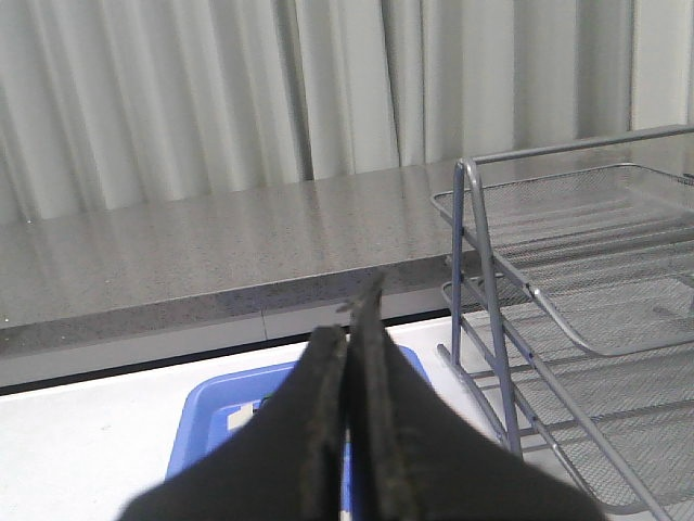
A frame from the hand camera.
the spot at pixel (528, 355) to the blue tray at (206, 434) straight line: 14 in
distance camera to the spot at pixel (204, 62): 45 in
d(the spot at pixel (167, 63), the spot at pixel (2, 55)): 13 in
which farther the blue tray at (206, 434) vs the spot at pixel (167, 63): the spot at pixel (167, 63)
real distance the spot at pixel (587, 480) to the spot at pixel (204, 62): 41 in
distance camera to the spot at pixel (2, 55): 43 in
